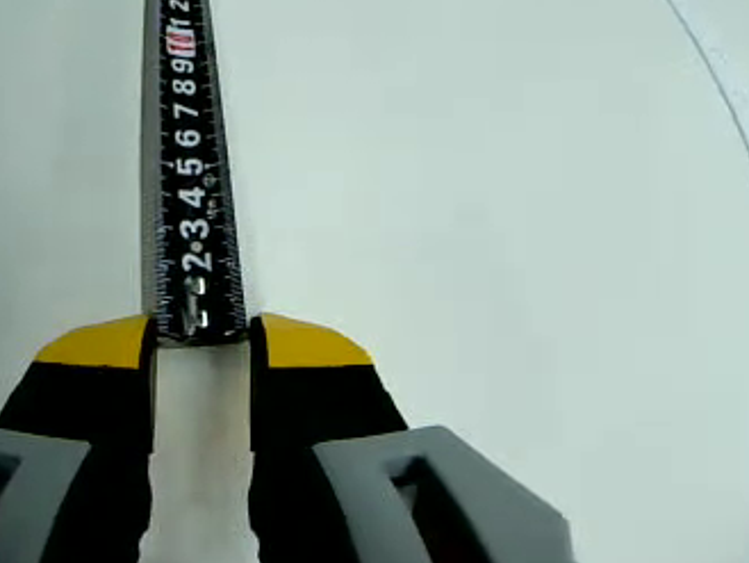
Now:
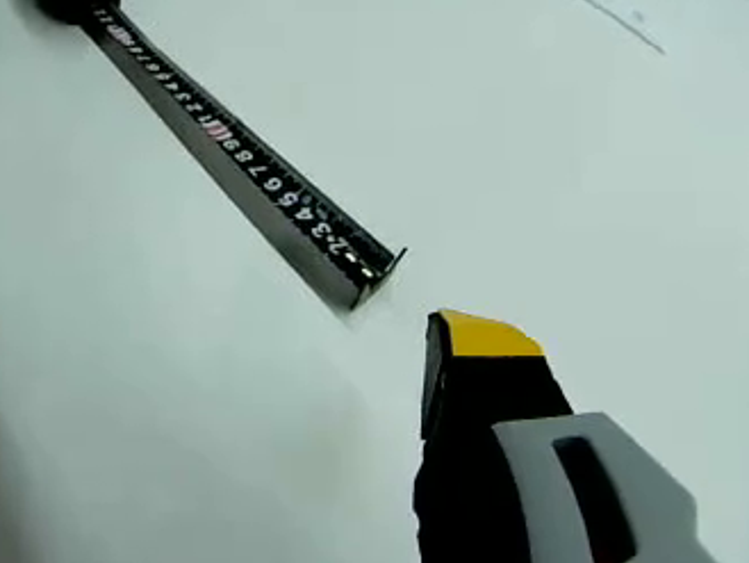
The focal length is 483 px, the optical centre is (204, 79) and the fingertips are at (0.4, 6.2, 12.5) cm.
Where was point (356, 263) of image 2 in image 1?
[195, 295]
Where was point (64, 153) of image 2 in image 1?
out of view
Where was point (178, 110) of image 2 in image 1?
[158, 0]
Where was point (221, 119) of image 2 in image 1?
[197, 33]
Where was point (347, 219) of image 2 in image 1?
[230, 236]
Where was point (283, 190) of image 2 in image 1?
[193, 152]
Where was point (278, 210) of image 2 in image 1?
[164, 174]
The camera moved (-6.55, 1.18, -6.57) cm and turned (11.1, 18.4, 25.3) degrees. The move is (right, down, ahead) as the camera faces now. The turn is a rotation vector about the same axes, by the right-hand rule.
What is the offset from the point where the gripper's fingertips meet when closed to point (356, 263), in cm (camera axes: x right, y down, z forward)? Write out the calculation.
Same point in image 1: (195, 295)
Lens distortion: large, but it has little effect on this depth
With the camera's turn undone = (195, 295) rotated by (-11.1, -18.4, -25.3) degrees = (161, 441)
Disparity in x = 161 - 356 = -195 px
Pixels from centre = 161 - 204 = -43 px
Depth = (focal length * move right - pixels from centre * move ahead) / disparity = (483 * (-6.55) - (-43) * (-6.57)) / (-195) = (-3163.65 - 282.51) / (-195) = -3446.16 / (-195) = 17.7 cm
Right of the camera: about 6.0 cm
Down from the camera: about 7.3 cm
Offset = (right, down, depth) - fingertips = (6.0, 7.3, 17.7) - (0.4, 6.2, 12.5) = (5.6, 1.1, 5.2) cm
Would closing now pinch that exact spot? no
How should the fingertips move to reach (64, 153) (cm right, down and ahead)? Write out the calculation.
Same point in image 1: out of view, so can't triangulate
Estimated depth: about 23.2 cm
Right of the camera: about -7.0 cm
Down from the camera: about 3.7 cm
Offset = (right, down, depth) - fingertips = (-7.0, 3.7, 23.2) - (0.4, 6.2, 12.5) = (-7.4, -2.5, 10.7) cm
Would closing now pinch that exact spot? no
